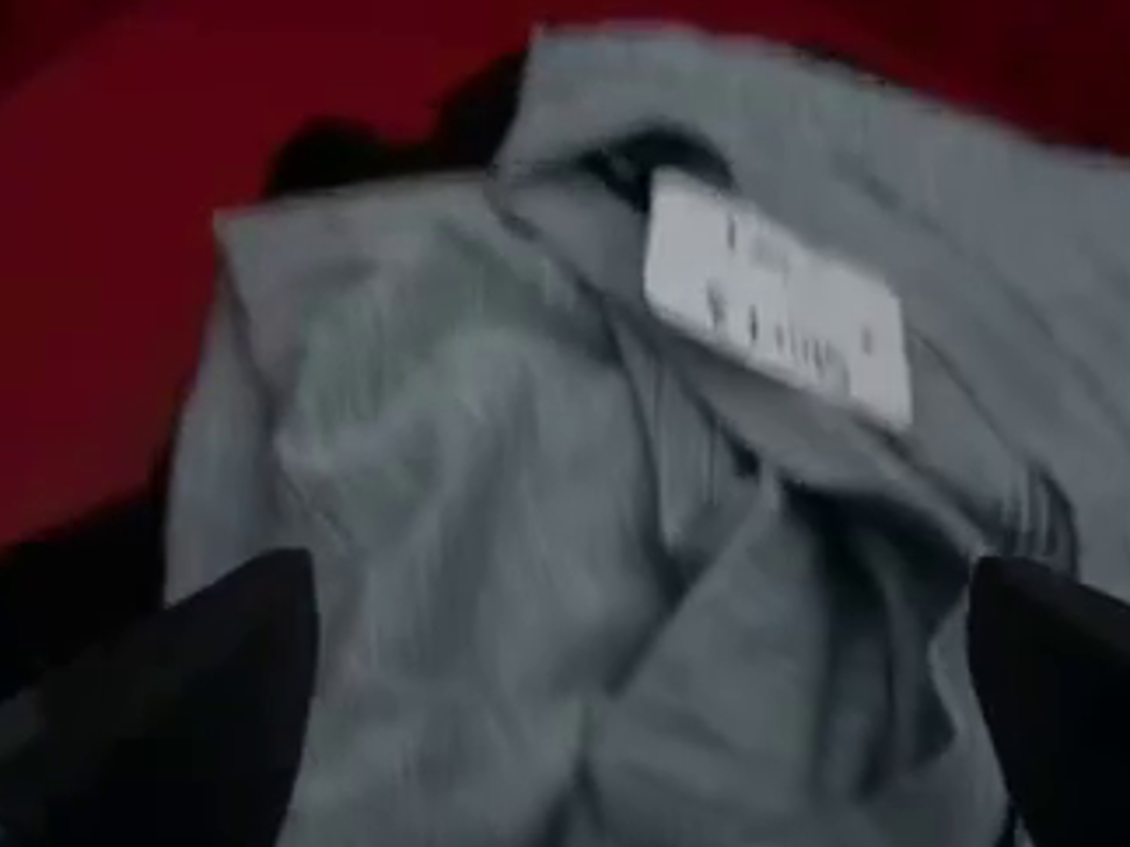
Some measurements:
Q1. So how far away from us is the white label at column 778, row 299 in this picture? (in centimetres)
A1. around 18.6 centimetres

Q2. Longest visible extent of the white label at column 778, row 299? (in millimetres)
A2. around 49 millimetres

